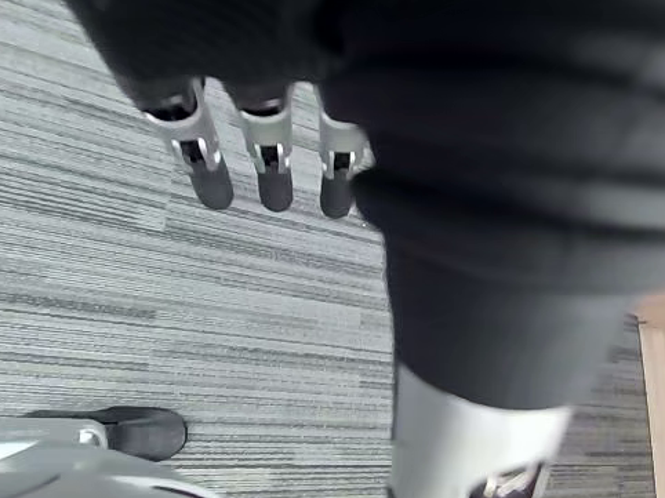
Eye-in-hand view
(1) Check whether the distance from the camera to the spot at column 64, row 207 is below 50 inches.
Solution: yes
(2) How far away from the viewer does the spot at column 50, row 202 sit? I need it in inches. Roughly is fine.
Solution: Around 22 inches.
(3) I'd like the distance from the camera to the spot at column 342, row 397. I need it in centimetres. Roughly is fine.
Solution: Approximately 64 centimetres.
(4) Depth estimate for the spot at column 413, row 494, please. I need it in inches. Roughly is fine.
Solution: Depth: 3 inches.
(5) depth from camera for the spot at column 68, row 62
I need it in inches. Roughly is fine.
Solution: Around 24 inches.
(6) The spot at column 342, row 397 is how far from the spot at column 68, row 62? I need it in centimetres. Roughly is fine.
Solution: Best guess: 62 centimetres.
